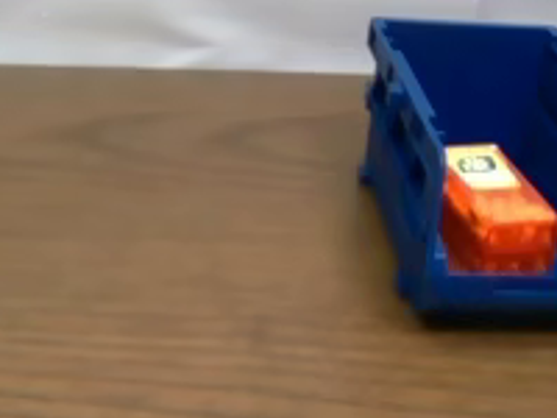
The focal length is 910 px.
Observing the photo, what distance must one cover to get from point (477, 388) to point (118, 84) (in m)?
0.320

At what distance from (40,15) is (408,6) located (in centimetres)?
23.2

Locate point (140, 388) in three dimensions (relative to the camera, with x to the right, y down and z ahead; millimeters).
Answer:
(-53, 69, 341)

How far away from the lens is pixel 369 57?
606 millimetres

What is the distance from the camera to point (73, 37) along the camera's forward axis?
1.896 ft

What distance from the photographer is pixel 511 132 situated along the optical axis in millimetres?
501

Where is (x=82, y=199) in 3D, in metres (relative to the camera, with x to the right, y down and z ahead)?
(-0.101, -0.005, 0.458)

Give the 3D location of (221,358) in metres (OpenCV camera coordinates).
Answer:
(-0.023, 0.060, 0.361)

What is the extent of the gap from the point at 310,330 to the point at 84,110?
0.235 meters

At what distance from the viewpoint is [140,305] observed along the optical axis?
0.385m

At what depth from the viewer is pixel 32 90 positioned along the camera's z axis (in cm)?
55.9

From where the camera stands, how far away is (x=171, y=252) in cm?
42.4

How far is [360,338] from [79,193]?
0.559 feet

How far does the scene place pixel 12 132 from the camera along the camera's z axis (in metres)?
0.512

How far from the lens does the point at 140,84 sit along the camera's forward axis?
1.904 feet

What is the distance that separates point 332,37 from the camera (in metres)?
0.597

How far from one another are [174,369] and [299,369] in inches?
1.97
